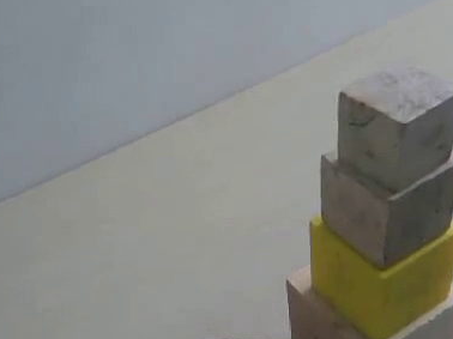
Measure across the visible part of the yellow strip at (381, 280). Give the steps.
Physical span ≈ 8.1 cm
Opposite edges: (313, 278), (451, 284)
Span in pixels = √((451 - 313)² + (284 - 278)²) = 138 px
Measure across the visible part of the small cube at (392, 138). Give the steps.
Physical span ≈ 5.6 cm
Opposite edges: (384, 185), (406, 68)
Span in pixels = √((406 - 384)² + (185 - 68)²) = 119 px
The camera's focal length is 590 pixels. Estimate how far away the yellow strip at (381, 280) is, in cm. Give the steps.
Depth = focal length · physical span / span in pixels = 590 · 8.1 / 138 = 34.6 cm
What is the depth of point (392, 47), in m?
0.743
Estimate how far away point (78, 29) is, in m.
0.559
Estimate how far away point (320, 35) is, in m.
0.737
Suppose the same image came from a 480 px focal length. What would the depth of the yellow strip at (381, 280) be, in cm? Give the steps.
Depth = focal length · physical span / span in pixels = 480 · 8.1 / 138 = 28.2 cm
